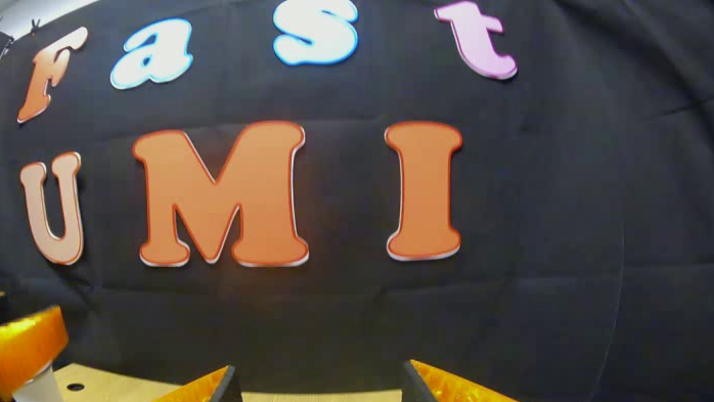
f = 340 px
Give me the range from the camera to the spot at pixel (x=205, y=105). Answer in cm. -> Approximately 49.8cm.
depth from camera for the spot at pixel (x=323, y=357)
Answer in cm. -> Somewhere near 49.7cm.
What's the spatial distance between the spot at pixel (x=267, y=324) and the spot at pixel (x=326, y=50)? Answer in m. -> 0.533m or so.
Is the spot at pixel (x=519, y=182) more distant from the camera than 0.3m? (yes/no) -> yes
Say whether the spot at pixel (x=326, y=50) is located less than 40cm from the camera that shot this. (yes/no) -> no
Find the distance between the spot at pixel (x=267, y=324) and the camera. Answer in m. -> Depth: 0.490m.
